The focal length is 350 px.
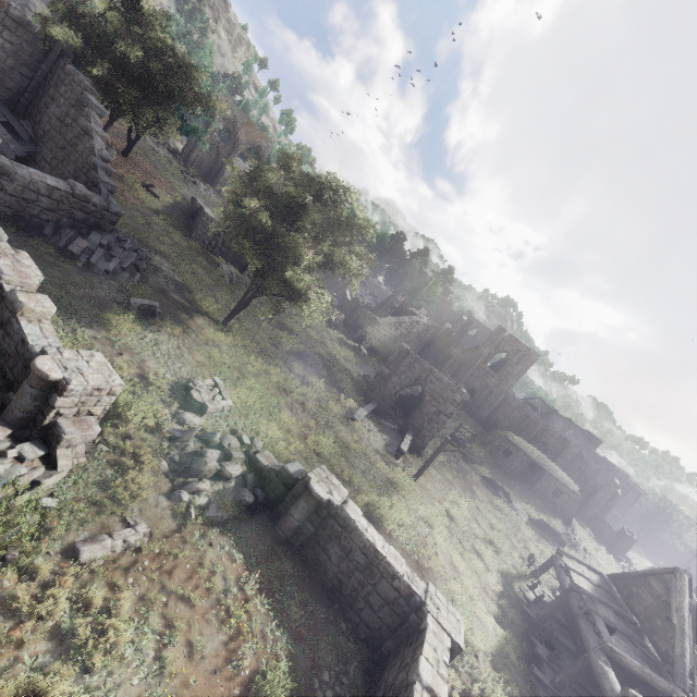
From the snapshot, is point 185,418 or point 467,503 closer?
point 185,418

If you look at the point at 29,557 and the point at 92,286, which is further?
the point at 92,286

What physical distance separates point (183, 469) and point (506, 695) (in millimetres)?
12847

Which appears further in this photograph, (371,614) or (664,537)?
(664,537)

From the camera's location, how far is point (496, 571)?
63.6ft

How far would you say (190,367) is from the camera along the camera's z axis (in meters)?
13.9

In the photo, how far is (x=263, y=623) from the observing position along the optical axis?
8.30 meters

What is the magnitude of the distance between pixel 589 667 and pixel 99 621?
16691mm

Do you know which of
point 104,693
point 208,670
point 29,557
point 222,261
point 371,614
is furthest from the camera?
point 222,261

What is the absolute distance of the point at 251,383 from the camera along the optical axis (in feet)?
53.5

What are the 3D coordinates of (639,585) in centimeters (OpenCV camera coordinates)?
(1454, 1182, 1739)

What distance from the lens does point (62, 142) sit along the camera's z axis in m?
16.6

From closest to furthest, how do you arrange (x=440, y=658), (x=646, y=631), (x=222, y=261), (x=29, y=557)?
(x=29, y=557) < (x=440, y=658) < (x=646, y=631) < (x=222, y=261)

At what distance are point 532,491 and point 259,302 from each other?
3095 centimetres

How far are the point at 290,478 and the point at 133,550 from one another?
4.54m

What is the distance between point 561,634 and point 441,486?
9.13 meters

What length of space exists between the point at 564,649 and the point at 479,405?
93.1 ft

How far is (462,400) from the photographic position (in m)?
24.2

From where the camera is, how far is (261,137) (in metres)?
46.6

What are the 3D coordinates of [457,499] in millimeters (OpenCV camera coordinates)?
(7596, 10469, 24188)

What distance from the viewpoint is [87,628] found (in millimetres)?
5988

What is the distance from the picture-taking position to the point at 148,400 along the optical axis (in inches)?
420

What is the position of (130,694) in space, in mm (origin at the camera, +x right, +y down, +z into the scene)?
(-3659, 5794, 5840)
